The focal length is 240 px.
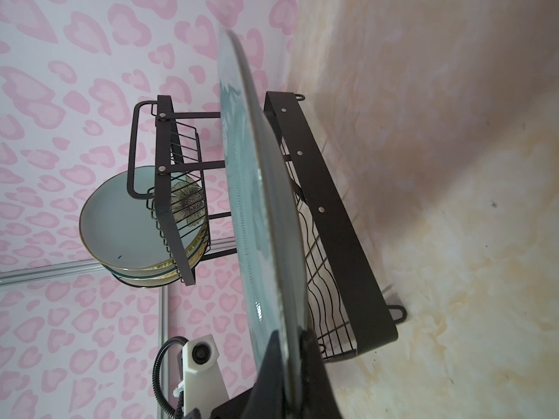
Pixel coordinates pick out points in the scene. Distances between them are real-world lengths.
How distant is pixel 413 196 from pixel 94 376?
1013 mm

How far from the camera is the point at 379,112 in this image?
0.842ft

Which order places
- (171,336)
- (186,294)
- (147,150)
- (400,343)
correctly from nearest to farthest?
(400,343)
(147,150)
(171,336)
(186,294)

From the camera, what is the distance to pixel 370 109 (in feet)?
0.880

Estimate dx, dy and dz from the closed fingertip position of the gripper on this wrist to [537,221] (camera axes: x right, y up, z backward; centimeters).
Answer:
(15.6, 4.4, -4.3)

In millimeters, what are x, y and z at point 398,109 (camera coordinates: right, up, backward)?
(120, 93, -230)

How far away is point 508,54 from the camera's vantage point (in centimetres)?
14.2

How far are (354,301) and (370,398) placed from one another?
0.203 metres

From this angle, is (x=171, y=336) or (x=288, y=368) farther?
(x=171, y=336)

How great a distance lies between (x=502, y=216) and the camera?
0.506 ft

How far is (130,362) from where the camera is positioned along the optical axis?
784 millimetres

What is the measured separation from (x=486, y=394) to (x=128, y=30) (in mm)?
664

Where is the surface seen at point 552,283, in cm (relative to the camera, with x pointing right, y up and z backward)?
(16.4, -4.2, -13.3)

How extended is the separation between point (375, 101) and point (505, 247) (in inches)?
7.10

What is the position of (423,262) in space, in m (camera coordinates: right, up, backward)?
(0.139, -0.048, -0.220)

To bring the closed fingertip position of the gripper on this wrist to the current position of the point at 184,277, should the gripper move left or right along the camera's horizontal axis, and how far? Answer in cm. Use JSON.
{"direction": "left", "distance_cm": 17.7}

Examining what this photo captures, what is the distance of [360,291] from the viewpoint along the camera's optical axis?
24.7 centimetres

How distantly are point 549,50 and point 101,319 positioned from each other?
113.4cm

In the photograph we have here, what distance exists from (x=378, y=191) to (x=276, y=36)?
0.399m

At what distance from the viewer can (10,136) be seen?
53.3 centimetres

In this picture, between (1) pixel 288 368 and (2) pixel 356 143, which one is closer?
(1) pixel 288 368

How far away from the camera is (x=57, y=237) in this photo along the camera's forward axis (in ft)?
2.612

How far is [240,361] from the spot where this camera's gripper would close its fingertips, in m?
0.872

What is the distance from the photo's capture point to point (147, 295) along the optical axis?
898 millimetres

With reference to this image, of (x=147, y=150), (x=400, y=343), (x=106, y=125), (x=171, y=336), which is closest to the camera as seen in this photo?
(x=400, y=343)

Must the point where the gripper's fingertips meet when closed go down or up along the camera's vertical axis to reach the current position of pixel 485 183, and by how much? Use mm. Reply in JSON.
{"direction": "up", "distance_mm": 68}

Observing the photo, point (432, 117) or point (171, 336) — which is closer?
point (432, 117)
